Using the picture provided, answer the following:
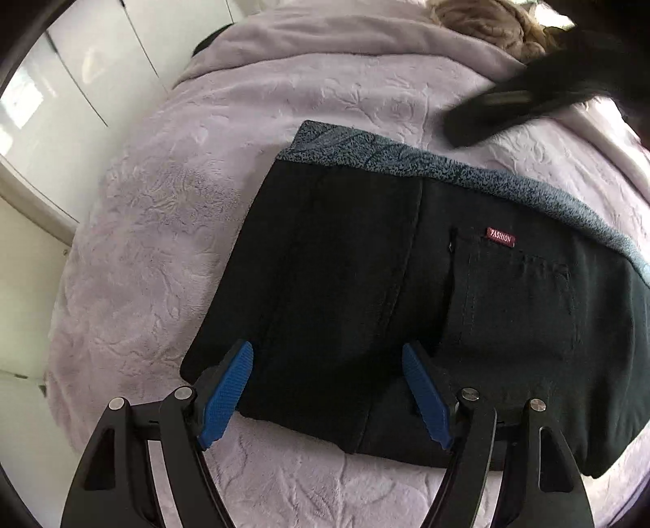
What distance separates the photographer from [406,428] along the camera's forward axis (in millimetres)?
88

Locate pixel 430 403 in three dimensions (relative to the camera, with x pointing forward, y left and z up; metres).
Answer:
(0.072, -0.035, -0.043)

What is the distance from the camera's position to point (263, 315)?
111 mm

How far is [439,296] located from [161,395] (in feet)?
0.48

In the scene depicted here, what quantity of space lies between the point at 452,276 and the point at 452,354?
0.04 m

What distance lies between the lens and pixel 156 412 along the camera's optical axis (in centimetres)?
6.1

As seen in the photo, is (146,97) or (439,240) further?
(146,97)

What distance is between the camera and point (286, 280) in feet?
0.38

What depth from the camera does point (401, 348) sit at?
100 mm

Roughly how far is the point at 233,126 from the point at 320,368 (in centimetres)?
17.3

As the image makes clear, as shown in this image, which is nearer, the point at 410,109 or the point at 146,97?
the point at 410,109

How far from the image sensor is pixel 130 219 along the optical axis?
0.441 feet

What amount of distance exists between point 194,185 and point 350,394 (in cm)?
14.8

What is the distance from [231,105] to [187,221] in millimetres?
118

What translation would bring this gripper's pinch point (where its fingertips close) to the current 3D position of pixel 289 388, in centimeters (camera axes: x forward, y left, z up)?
(-3.2, 1.6, -1.3)

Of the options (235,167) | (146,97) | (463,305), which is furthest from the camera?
(146,97)

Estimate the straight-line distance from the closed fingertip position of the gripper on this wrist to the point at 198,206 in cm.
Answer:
10.7

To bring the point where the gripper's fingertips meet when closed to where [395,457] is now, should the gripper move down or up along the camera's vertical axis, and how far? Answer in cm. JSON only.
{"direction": "down", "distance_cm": 4.4}

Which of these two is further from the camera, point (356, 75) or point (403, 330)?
point (356, 75)

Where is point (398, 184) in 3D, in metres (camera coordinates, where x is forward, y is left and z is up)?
(0.122, -0.038, 0.048)

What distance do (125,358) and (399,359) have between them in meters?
0.15

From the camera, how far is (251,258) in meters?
0.12

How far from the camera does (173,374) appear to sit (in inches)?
4.08

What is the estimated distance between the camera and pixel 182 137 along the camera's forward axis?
15.6 cm

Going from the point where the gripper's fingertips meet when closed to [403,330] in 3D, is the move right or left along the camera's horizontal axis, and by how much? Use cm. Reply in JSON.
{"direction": "right", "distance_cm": 3.3}

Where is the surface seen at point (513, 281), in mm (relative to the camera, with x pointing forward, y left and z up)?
(98, -92, -3)

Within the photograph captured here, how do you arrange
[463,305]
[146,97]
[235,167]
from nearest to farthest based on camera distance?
[463,305] → [235,167] → [146,97]
